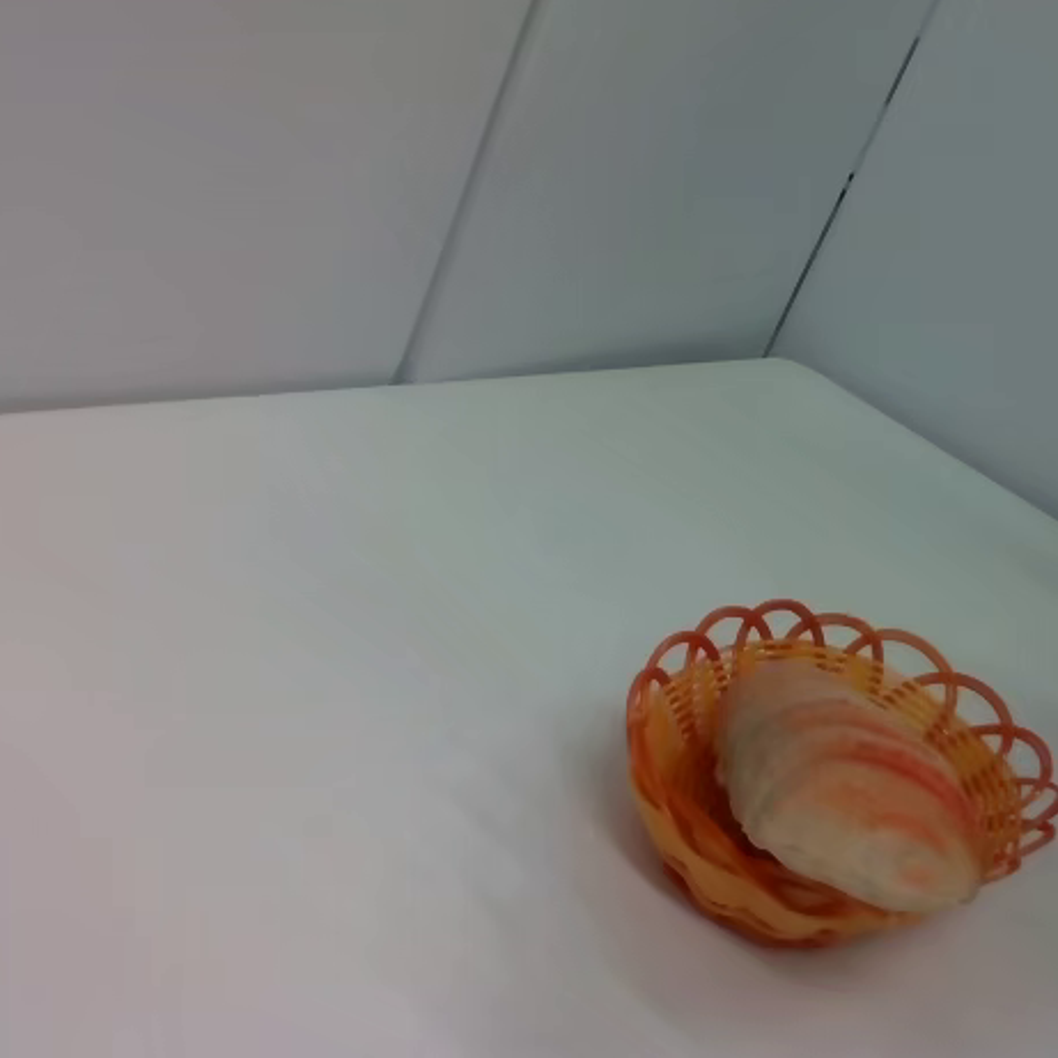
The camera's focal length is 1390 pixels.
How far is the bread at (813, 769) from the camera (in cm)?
39.7
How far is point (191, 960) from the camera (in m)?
0.310
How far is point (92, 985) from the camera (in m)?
0.294
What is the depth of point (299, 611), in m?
0.442
